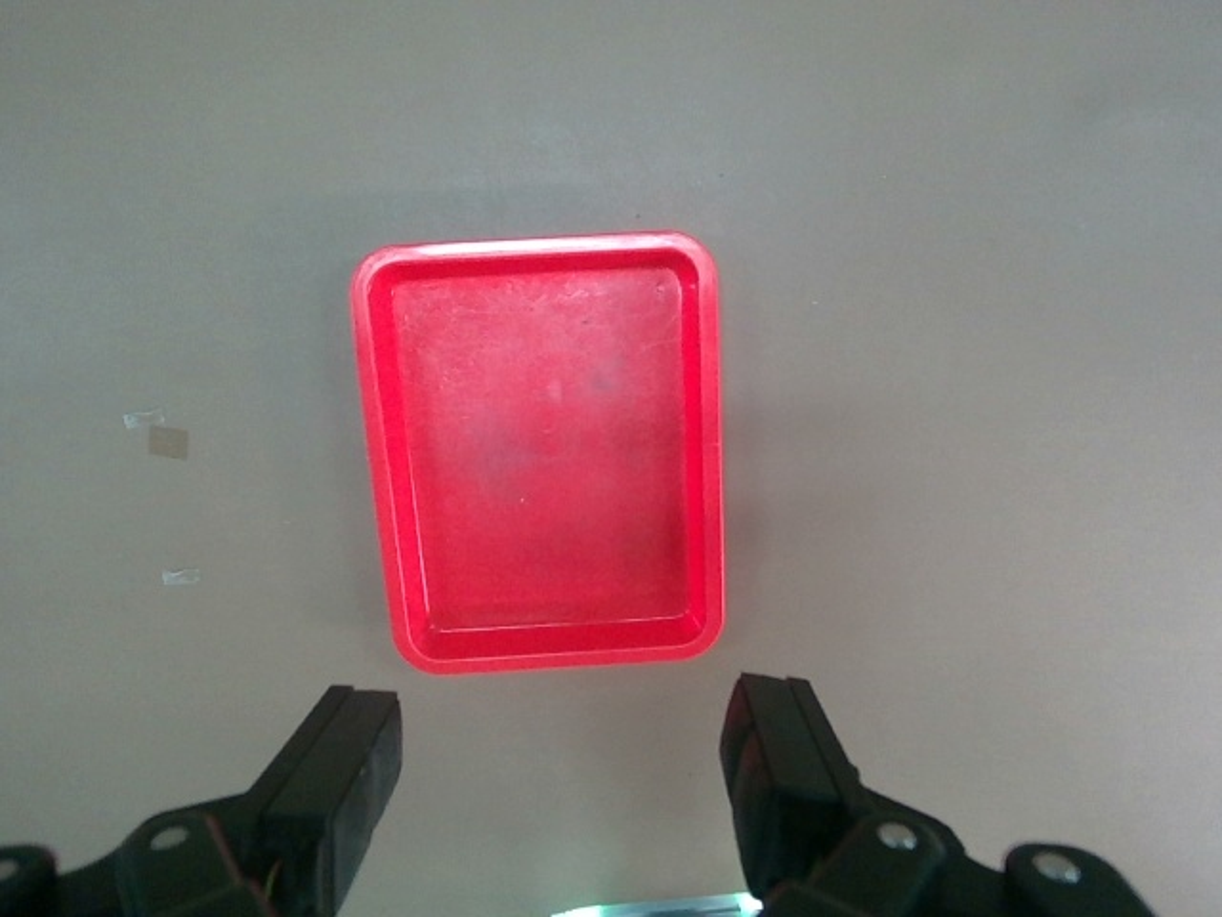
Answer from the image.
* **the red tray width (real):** 264 millimetres
